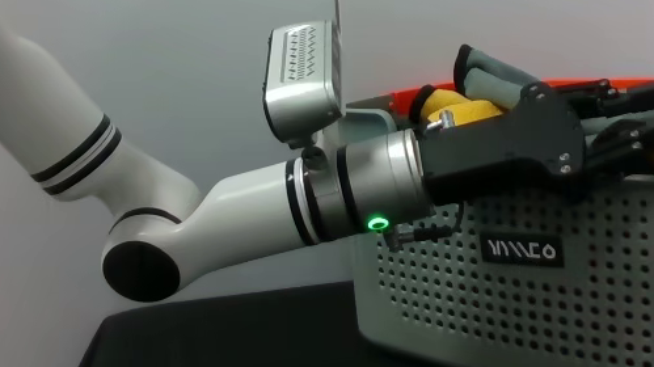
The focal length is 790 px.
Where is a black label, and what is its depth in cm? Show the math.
Location: (522, 251)
Endpoints: (482, 247), (563, 252)
Span in the image = sqrt((563 - 482)^2 + (252 - 247)^2) = 81 px
True span ≈ 5.4 cm
Distance = focal length * true span / span in the image = 790 * 5.4 / 81 = 52.7 cm
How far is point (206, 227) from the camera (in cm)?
48.9
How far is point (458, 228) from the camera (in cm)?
55.1
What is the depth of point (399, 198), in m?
0.47
